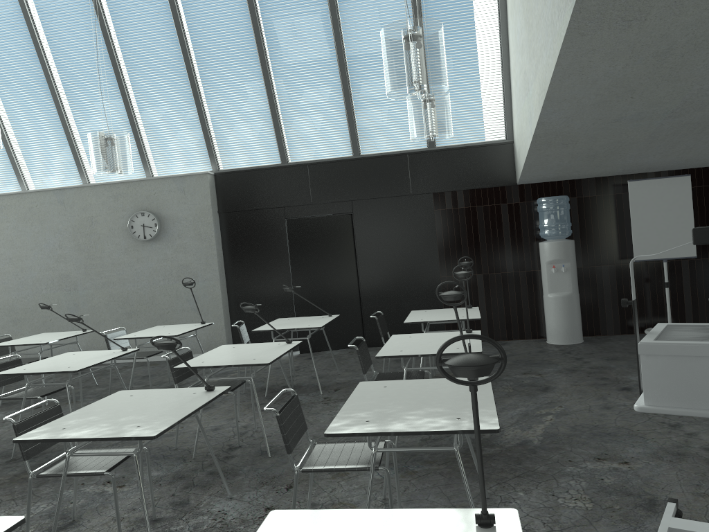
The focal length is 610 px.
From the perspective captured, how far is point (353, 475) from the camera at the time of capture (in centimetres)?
377

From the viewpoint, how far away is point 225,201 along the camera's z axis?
8.46 meters

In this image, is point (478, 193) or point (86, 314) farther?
point (86, 314)

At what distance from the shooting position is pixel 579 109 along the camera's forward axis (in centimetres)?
520

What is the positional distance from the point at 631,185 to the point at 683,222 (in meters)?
0.70

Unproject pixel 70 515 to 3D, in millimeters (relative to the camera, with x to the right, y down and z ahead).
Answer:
(-1629, 1430, 3519)

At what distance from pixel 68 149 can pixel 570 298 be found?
7.03 meters

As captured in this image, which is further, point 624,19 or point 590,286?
point 590,286

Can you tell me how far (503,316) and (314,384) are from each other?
2.86m

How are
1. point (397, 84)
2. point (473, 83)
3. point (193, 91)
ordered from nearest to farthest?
point (397, 84) < point (473, 83) < point (193, 91)

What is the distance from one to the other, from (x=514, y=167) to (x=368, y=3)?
8.88 feet

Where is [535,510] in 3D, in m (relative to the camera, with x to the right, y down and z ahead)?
(0.92, 1.24, 3.12)

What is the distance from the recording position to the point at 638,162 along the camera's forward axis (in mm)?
7018

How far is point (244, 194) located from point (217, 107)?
3.94ft

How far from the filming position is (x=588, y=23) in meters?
3.75

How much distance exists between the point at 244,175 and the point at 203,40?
1.79m

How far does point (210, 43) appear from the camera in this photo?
25.8 feet

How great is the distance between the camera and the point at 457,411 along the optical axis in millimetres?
2647

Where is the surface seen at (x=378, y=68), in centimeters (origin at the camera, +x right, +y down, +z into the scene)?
(30, -248, 772)

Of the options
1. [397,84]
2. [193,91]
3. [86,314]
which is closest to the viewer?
[397,84]

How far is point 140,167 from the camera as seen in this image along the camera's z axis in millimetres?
8643

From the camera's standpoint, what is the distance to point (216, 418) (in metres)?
5.33

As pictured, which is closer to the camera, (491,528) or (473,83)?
(491,528)
